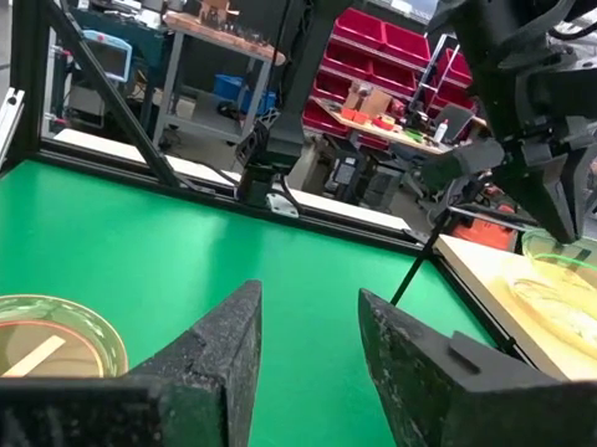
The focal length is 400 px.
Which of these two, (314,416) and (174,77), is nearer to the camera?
(314,416)

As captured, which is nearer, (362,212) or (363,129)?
(362,212)

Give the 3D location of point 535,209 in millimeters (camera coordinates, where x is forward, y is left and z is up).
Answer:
(332, -186, 11)

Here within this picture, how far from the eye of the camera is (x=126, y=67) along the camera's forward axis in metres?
2.16

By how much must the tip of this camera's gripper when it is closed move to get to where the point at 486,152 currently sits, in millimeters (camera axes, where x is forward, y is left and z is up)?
(177, -127, 68)

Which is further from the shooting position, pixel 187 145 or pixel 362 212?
pixel 187 145

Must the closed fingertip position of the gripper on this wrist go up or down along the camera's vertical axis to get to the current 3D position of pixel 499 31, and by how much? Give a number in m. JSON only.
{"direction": "up", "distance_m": 0.158}

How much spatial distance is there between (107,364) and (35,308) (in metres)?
0.08

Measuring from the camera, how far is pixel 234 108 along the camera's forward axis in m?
3.06

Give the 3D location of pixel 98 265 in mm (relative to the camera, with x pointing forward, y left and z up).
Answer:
(416, 216, -45)

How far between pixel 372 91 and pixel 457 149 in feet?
9.69

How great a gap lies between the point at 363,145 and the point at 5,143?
2863mm

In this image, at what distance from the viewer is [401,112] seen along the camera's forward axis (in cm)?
337.0

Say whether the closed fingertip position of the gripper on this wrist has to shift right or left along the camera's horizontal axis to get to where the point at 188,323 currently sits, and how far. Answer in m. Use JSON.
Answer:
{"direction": "left", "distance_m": 0.112}

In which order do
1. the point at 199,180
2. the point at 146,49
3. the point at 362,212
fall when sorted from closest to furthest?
the point at 199,180
the point at 362,212
the point at 146,49

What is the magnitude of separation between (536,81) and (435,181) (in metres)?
0.10

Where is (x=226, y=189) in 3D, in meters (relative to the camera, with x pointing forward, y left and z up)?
(0.682, 0.124, 0.059)

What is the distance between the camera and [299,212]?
27.52 inches

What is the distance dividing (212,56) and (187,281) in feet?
9.55

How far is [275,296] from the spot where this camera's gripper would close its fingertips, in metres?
0.39

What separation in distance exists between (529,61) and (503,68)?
0.055 feet

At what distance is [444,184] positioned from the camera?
0.30 metres

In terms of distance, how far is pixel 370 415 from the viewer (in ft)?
1.25

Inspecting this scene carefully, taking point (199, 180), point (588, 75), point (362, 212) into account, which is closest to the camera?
point (588, 75)

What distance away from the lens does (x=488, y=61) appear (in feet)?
1.02

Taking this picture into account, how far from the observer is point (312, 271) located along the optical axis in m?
0.57

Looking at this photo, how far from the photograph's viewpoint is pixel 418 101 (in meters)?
3.93
